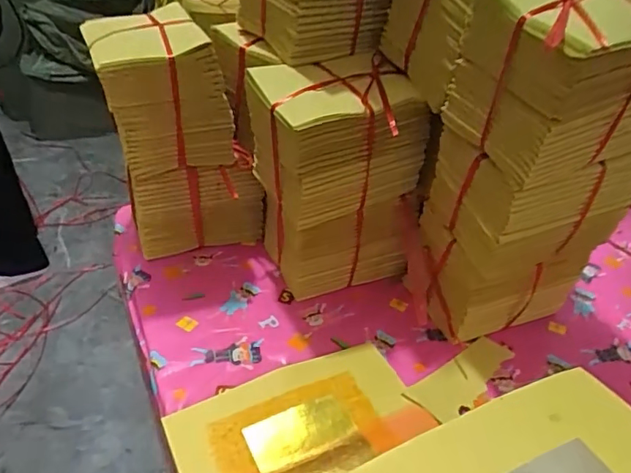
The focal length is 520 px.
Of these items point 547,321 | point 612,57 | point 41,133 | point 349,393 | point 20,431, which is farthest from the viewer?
point 41,133

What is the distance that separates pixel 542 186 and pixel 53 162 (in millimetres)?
2224

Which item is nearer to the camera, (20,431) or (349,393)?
(349,393)

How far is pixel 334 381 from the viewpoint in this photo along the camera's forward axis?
0.53m

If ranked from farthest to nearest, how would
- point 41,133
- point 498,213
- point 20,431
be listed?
point 41,133, point 20,431, point 498,213

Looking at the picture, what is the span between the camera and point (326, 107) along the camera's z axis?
48.1cm

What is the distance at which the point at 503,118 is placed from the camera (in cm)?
43.3

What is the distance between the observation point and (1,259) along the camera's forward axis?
5.402ft

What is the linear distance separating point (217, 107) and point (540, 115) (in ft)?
1.10

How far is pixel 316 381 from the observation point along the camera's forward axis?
0.52 metres

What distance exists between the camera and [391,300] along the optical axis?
2.146 feet

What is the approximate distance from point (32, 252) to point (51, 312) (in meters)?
0.25

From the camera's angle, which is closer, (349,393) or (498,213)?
(498,213)

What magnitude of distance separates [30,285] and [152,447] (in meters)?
0.72

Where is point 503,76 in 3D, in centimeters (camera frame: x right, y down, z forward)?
(14.8, -12.6, 41.2)

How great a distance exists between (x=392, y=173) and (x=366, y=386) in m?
0.23

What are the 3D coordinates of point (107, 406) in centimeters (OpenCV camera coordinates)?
(-53.0, 43.3, 133.3)

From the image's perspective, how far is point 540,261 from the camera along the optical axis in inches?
21.47

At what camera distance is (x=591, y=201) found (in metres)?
0.49

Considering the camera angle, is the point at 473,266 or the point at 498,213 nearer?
the point at 498,213

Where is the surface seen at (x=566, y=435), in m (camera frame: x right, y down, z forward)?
(0.158, 0.125, 0.329)

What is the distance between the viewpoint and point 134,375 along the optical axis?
1.40m

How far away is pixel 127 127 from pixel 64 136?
6.267ft
